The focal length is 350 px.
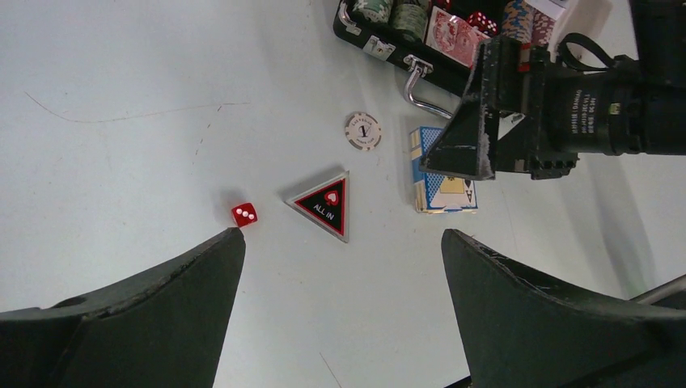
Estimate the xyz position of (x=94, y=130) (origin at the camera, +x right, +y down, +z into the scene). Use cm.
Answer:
(-20.0, -5.1, 27.3)

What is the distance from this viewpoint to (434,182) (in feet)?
1.180

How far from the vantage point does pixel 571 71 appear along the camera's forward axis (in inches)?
10.12

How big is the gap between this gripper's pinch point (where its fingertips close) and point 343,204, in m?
0.185

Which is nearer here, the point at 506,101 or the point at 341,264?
the point at 506,101

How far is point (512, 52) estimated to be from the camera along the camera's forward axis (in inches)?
9.61

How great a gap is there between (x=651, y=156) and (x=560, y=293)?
65.1 cm

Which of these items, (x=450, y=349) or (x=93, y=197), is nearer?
(x=93, y=197)

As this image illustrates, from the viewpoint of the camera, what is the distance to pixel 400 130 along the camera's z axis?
1.250 feet

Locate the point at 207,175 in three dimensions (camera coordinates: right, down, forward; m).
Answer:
(-0.119, -0.017, 0.299)

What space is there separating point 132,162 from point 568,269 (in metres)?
0.497

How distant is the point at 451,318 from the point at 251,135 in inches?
10.76

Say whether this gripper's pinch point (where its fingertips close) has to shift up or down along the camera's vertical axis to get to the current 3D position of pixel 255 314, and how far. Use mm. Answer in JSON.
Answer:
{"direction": "down", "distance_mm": 83}

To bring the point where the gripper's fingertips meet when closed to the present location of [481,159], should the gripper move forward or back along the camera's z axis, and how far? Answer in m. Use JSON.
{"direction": "forward", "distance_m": 0.103}

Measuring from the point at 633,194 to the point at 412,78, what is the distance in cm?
40.7

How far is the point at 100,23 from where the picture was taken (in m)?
0.289

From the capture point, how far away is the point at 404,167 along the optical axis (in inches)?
14.75

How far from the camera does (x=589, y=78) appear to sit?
23.6 centimetres

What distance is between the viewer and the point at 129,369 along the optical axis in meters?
0.071

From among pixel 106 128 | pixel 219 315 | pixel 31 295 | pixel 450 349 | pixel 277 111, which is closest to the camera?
pixel 219 315

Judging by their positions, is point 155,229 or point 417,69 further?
point 417,69

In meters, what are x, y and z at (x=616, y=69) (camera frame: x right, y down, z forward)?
(0.175, -0.081, 0.223)

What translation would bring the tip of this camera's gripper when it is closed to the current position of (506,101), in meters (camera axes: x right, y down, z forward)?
(0.116, -0.084, 0.096)

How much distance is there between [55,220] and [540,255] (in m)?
0.488

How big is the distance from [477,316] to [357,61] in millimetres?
325

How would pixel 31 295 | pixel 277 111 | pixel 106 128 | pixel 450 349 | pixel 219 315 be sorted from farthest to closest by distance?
1. pixel 450 349
2. pixel 277 111
3. pixel 106 128
4. pixel 31 295
5. pixel 219 315

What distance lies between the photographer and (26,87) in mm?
262
